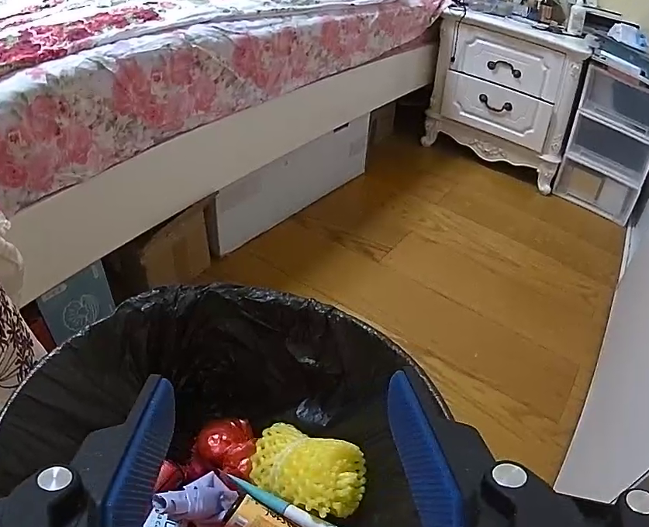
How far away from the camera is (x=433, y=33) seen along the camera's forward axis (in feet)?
4.918

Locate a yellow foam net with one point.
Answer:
[313,466]

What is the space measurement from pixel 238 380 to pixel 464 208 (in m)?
1.267

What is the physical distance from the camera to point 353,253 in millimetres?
1253

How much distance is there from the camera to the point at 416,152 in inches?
68.31

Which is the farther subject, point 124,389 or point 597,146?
point 597,146

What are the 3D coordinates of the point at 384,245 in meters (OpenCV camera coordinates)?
(0.164, -0.049, 1.289)

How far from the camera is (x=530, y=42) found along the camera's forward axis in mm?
1333

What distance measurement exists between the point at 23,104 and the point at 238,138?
0.492 m

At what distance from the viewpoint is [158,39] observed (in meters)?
0.724

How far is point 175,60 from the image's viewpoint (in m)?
0.747

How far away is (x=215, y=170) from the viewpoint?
966 millimetres

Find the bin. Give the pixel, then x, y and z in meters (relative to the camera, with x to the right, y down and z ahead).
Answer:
(242, 304), at (-0.055, 0.028, 0.314)

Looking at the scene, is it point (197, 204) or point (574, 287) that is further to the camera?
point (574, 287)

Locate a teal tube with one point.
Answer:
(296, 512)

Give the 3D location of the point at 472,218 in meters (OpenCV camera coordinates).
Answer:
(0.461, -0.140, 1.428)

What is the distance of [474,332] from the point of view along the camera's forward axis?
1.064 meters

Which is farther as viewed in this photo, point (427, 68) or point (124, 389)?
point (427, 68)

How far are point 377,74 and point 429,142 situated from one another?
505mm

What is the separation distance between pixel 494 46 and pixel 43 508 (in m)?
1.676
